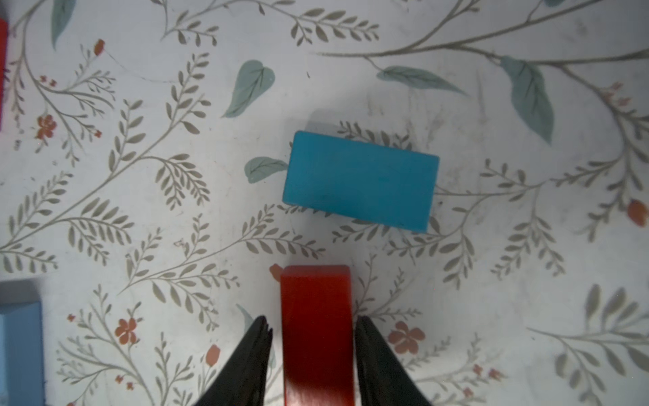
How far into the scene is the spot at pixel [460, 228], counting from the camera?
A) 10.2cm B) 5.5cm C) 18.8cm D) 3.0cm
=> A) 10.2cm
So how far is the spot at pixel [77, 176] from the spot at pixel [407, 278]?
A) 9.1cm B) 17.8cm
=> B) 17.8cm
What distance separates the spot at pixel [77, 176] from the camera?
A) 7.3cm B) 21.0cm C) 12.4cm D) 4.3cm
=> C) 12.4cm
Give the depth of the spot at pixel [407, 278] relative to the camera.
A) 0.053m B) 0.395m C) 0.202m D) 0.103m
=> D) 0.103m
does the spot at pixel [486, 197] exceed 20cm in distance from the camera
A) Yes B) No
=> B) No
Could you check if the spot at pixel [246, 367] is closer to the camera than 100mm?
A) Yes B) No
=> A) Yes
